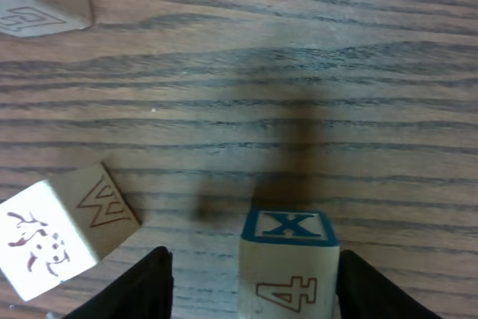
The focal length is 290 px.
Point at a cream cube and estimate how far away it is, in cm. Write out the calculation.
Location: (52, 230)
Endpoints: (32, 185), (82, 270)
Size in the image = sqrt((82 - 32)^2 + (270 - 185)^2) = 99 px
Real size ≈ 3.0 cm
Distance = focal length * real size / size in the image = 290 * 3.0 / 99 = 8.8 cm
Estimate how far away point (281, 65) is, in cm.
10.3
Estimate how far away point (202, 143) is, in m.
0.110
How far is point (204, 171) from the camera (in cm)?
11.2
